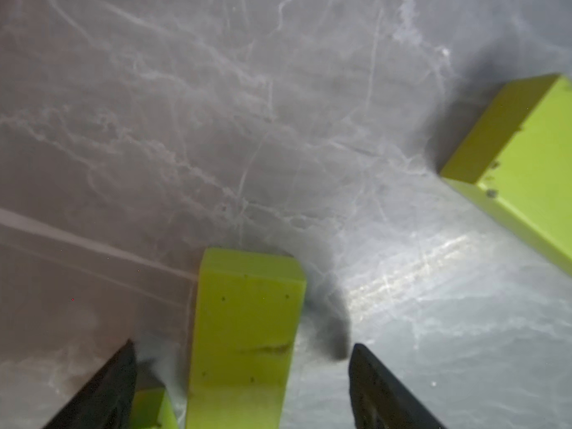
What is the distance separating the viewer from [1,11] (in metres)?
0.060

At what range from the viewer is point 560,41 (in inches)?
3.42

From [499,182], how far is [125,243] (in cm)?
10.5

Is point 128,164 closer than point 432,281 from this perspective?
Yes

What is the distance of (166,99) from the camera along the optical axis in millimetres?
73

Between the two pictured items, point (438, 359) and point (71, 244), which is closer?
point (71, 244)

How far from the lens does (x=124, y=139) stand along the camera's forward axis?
0.074 meters

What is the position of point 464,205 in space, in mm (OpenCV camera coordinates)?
(54, -3, 96)

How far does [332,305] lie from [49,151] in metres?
0.099

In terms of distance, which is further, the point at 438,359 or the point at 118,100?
the point at 438,359

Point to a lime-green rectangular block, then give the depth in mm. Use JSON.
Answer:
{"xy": [246, 303], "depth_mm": 78}

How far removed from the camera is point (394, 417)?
8.0cm

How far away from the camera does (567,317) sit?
0.372 feet

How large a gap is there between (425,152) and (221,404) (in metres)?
0.094

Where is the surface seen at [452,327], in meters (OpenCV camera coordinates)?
(0.056, 0.036, 0.108)

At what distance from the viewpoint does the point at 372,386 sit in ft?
0.297

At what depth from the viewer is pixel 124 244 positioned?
81 mm

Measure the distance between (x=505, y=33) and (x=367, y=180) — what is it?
51 mm
